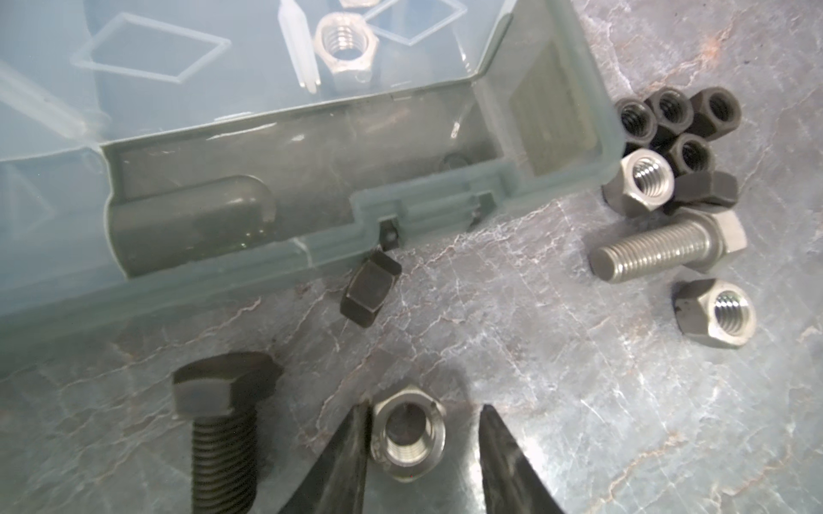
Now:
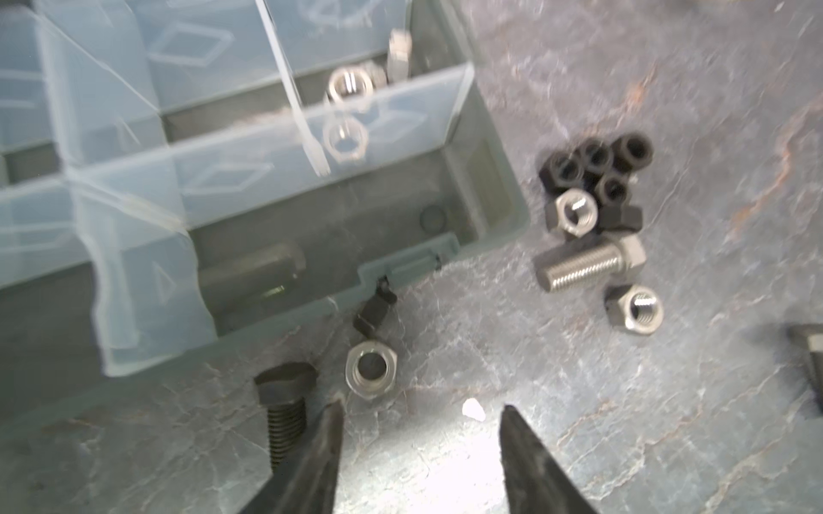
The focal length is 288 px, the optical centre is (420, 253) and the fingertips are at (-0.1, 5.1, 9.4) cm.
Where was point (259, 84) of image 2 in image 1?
out of view
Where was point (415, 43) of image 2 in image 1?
out of view
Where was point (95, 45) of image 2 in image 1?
out of view
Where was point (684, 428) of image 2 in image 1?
[771, 475]
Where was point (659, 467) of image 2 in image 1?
out of view
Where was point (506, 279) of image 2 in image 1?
[549, 260]
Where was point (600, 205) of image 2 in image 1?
[676, 172]
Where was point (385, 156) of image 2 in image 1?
[398, 75]
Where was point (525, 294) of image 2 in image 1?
[572, 283]
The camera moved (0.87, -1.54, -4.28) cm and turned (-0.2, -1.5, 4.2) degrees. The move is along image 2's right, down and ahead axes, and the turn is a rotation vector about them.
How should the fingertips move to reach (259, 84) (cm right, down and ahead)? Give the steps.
In image 1: out of view, so can't triangulate
Depth ~ 15.9 cm
Right of the camera ~ -9.0 cm
Down from the camera ~ -8.8 cm
Offset = (right, down, depth) - fingertips = (-9.0, -8.8, 15.9) - (-0.1, 5.1, 9.4) = (-8.9, -13.9, 6.5) cm
Would closing now pinch that exact spot? no
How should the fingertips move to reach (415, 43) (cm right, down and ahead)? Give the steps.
In image 1: out of view, so can't triangulate
Depth ~ 15.9 cm
Right of the camera ~ -0.3 cm
Down from the camera ~ -10.9 cm
Offset = (right, down, depth) - fingertips = (-0.3, -10.9, 15.9) - (-0.1, 5.1, 9.4) = (-0.2, -16.0, 6.5) cm
Would closing now pinch that exact spot? no
